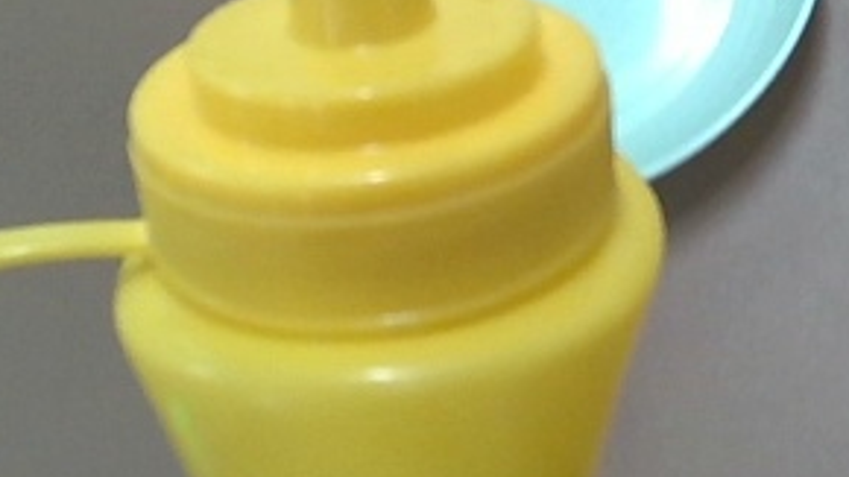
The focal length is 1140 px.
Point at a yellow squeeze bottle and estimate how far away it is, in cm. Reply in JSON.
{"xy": [387, 291], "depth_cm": 7.9}
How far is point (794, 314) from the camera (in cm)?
33.5
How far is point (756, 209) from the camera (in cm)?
35.3
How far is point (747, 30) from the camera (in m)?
0.372
